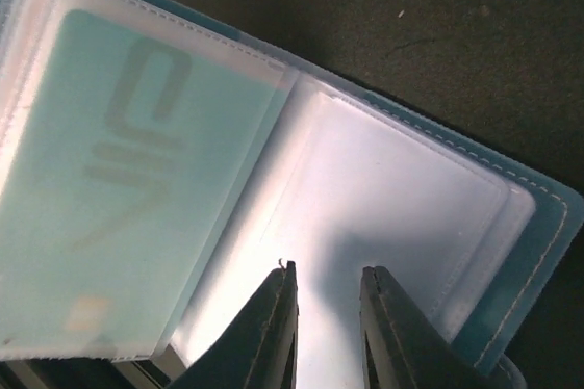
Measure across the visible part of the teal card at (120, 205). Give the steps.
Physical size: about 5.6 cm
Edge pixels: (10, 167), (216, 239)
Apparent size = sqrt((216 - 10)^2 + (239 - 167)^2) = 218 px
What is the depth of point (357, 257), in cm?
10.9
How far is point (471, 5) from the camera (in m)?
0.100
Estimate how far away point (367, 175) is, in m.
0.107
